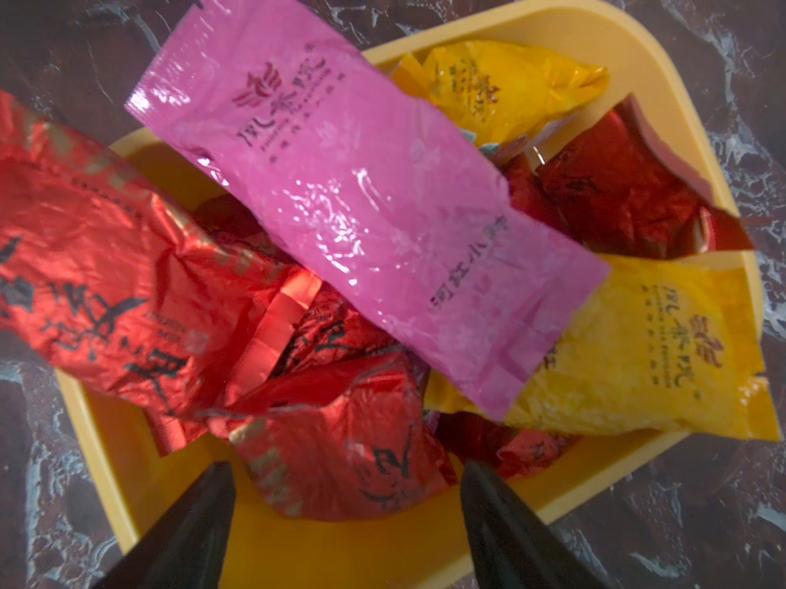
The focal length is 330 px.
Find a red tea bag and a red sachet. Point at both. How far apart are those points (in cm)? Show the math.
Red tea bag: pixel (330, 436), depth ≈ 8.7 cm
Red sachet: pixel (631, 197), depth ≈ 11.7 cm
Offset across the image ≈ 12.4 cm
Depth offset = 11.7 - 8.7 = 3.0 cm
Distance = √(offset across the image² + depth offset²) = √(12.4² + 3.0²) = 12.8 cm
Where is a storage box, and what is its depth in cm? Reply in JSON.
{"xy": [408, 548], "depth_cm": 11.8}
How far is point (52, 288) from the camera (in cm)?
7.5
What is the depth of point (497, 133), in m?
0.121
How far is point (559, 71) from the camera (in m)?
0.133
